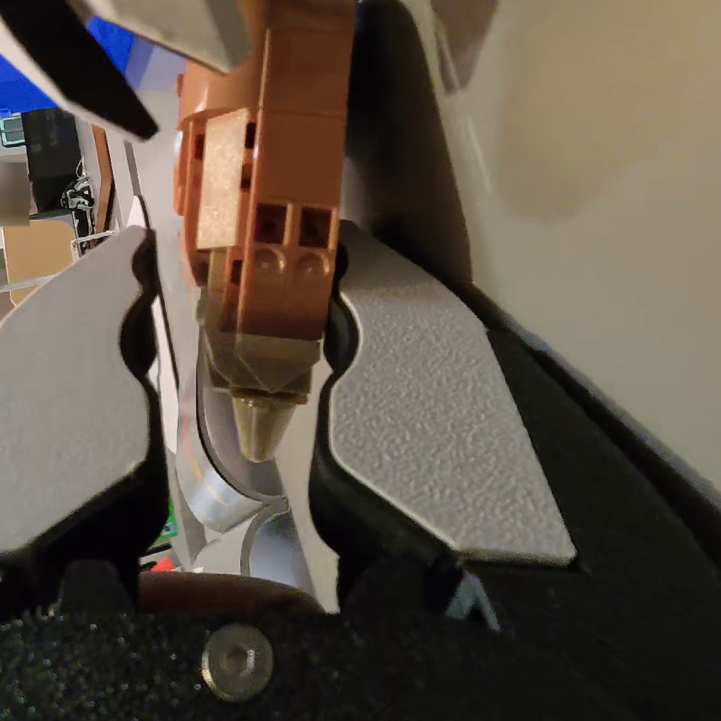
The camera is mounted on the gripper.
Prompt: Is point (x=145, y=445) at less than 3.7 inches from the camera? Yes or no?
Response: yes

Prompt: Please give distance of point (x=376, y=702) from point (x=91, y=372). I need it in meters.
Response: 0.055 meters

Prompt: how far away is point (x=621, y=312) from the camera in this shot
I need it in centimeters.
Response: 8.7 centimeters

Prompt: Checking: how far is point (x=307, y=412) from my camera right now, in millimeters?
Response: 203 millimeters

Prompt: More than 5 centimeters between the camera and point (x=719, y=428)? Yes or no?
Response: yes

